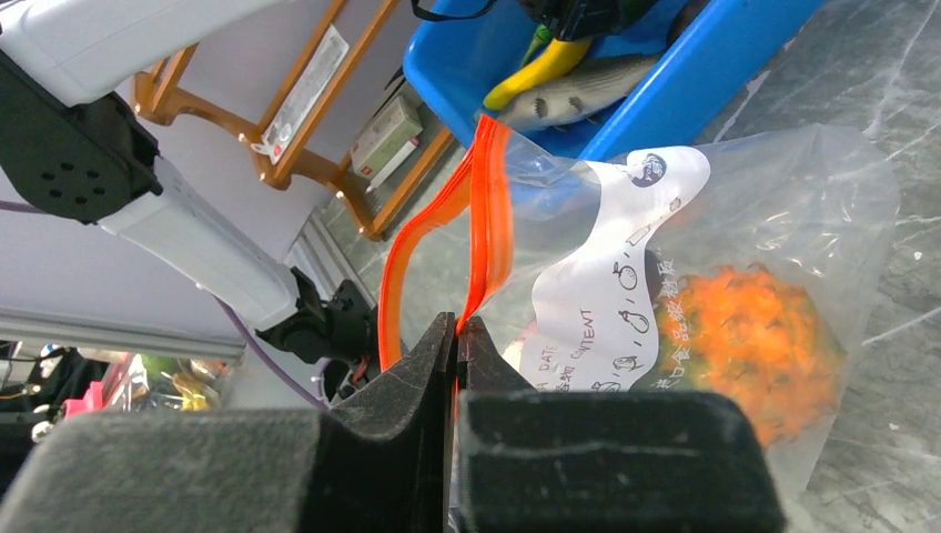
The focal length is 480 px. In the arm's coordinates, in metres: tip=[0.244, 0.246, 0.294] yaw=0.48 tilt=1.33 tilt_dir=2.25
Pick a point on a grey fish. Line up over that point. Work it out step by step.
Grey fish: at (563, 100)
Spot straight below the gripper: (718, 404)
Error right in the picture ≈ -0.078 m
Error up in the picture ≈ 0.288 m
Picture right, in the arm's axes = (cos(yaw), sin(yaw)) = (cos(0.48), sin(0.48)) = (0.887, 0.462)
Picture up, in the arm's axes = (-sin(yaw), cos(yaw)) = (-0.462, 0.887)
Move = error right · picture right + error up · picture up = -0.078 · (0.887, 0.462) + 0.288 · (-0.462, 0.887) = (-0.202, 0.219) m
New position = tip + move = (0.244, 0.246) + (-0.202, 0.219) = (0.042, 0.465) m
Length of the move = √((-0.202)² + 0.219²) = 0.298 m
Lined up before the move (within 0.02 m)? 0.298 ≥ 0.02, so no
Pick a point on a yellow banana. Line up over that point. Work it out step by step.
Yellow banana: at (563, 54)
Spot straight below the gripper: (718, 404)
Error right in the picture ≈ -0.077 m
Error up in the picture ≈ 0.354 m
Picture right, in the arm's axes = (cos(yaw), sin(yaw)) = (cos(0.48), sin(0.48)) = (0.887, 0.462)
Picture up, in the arm's axes = (-sin(yaw), cos(yaw)) = (-0.462, 0.887)
Move = error right · picture right + error up · picture up = -0.077 · (0.887, 0.462) + 0.354 · (-0.462, 0.887) = (-0.232, 0.278) m
New position = tip + move = (0.244, 0.246) + (-0.232, 0.278) = (0.012, 0.524) m
Length of the move = √((-0.232)² + 0.278²) = 0.362 m
Lined up before the move (within 0.02 m)? 0.362 ≥ 0.02, so no
